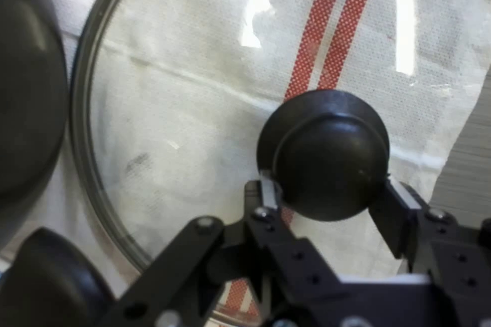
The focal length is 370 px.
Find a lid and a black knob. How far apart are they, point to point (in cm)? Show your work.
Lid: at (207, 45), depth: about 19.2 cm
Black knob: at (323, 143), depth: about 14.8 cm
Difference in the image plane: about 7.4 cm
Depth difference = 19.2 - 14.8 = 4.4 cm
Total distance = sqrt(difference in the image plane^2 + depth difference^2) = sqrt(7.4^2 + 4.4^2) = 8.6 cm
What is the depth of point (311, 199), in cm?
15.5
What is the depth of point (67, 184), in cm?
21.4
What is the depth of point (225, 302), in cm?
23.7
